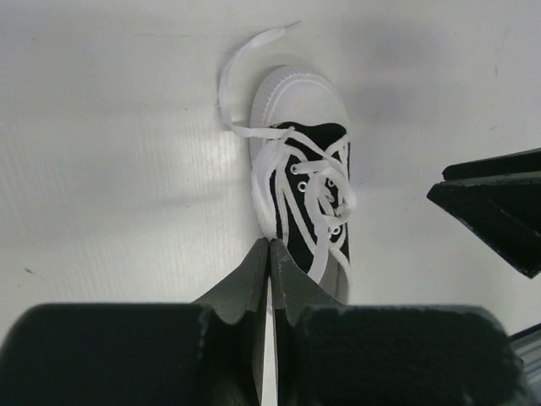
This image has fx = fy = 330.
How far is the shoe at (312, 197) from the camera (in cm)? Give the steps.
Real size ≈ 24.5 cm
Edge pixels: (257, 35), (347, 297)
Size in pixels = √((347 − 257)² + (297 − 35)²) = 277 px
Distance = focal length × real size / size in pixels = 330 × 24.5 / 277 = 29.2 cm
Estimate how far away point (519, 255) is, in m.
0.204
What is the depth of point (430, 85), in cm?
36.6
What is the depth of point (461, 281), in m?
0.465
